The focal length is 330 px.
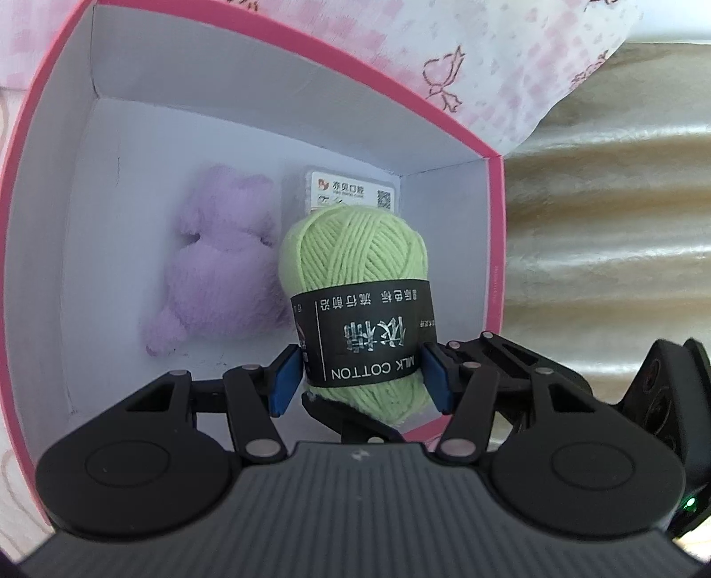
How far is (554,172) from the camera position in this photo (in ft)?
1.743

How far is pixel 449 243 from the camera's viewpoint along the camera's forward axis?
266 mm

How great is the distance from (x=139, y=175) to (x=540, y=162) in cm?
62.7

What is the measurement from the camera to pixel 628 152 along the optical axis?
1.339 ft

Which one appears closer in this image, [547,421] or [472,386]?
[547,421]

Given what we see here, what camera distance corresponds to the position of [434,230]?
0.912 feet

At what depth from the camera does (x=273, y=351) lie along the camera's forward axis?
22.6 centimetres

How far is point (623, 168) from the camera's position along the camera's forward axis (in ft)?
1.413

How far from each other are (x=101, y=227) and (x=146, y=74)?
0.089 meters

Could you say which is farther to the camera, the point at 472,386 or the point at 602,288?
the point at 602,288

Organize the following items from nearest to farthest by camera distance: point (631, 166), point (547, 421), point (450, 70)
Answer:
point (547, 421) < point (450, 70) < point (631, 166)

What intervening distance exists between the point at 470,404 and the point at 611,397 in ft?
1.875

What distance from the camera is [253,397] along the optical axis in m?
0.080

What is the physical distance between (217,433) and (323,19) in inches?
10.64

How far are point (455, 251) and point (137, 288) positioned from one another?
231 millimetres

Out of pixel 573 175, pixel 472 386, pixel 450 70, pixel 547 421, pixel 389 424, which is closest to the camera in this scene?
pixel 547 421

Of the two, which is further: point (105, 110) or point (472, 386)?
point (105, 110)

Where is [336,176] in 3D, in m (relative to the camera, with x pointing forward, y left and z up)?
(0.218, 0.015, 0.066)

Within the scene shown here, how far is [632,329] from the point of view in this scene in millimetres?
392

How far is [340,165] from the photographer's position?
25.6 centimetres

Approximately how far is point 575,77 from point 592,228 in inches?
10.75

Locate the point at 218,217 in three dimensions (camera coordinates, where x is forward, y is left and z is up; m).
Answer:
(0.168, 0.076, 0.031)

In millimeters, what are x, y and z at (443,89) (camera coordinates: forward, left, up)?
(243, -71, 157)
